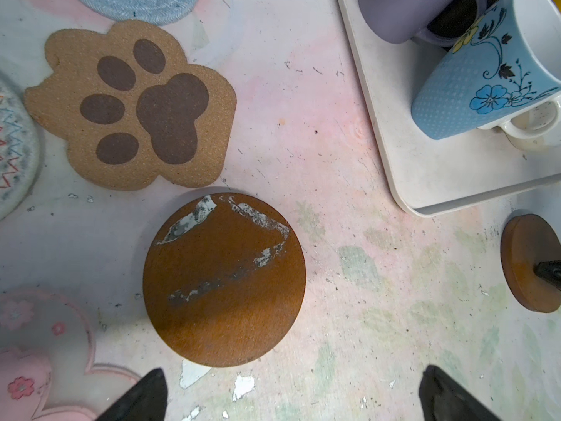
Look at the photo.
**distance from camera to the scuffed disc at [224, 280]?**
approximately 17.6 cm

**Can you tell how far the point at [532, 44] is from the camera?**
approximately 20.5 cm

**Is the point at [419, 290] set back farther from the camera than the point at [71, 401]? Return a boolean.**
true

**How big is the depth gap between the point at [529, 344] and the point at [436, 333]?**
approximately 4.2 cm

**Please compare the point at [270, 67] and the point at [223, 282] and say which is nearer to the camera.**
the point at [223, 282]

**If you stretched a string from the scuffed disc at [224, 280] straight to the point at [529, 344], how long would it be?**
approximately 36.0 cm

